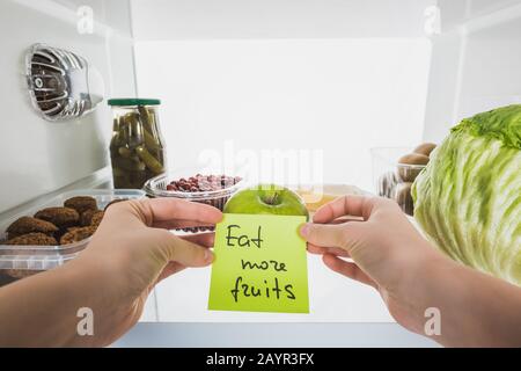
depth to the plastic tray with food at x=195, y=189 (inches) = 21.0
d_depth(the falafel ball at x=29, y=227, pixel x=36, y=289) (inches) = 4.7
depth at the green apple at x=266, y=202 (inches) = 18.4
lens-to-pixel x=142, y=130 distance (inches) = 22.1
